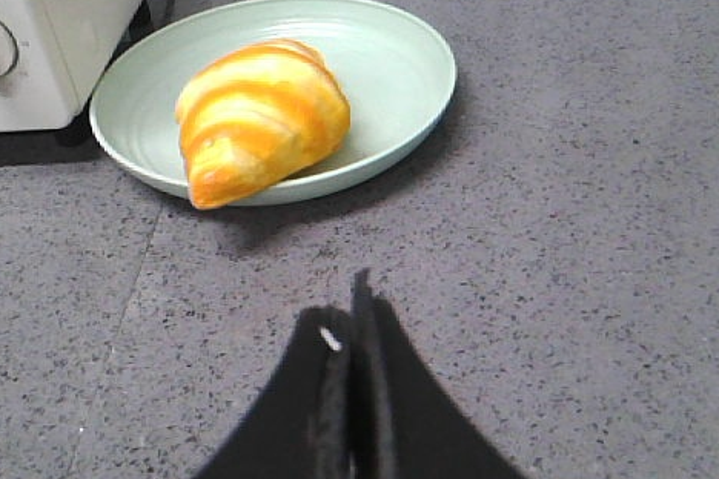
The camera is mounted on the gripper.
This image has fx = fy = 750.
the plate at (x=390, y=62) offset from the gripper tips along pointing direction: 33.6 cm.
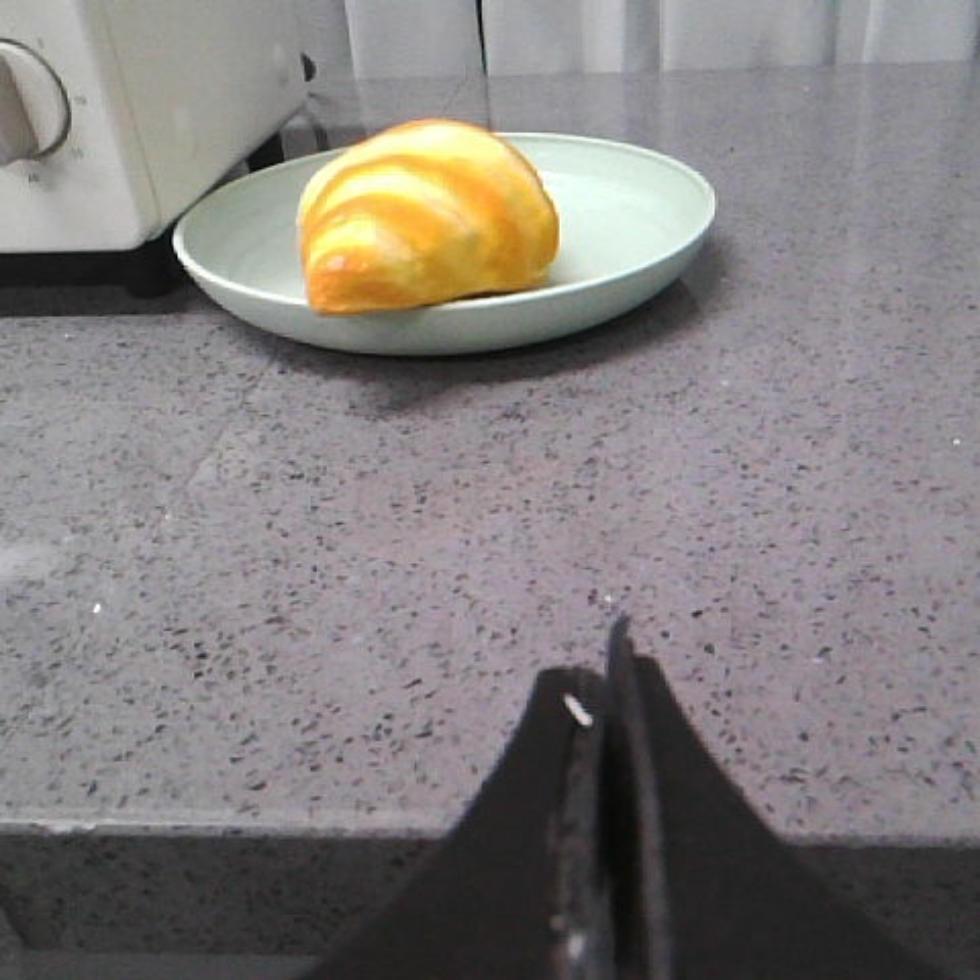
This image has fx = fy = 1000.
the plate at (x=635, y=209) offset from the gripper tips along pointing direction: 32.5 cm.
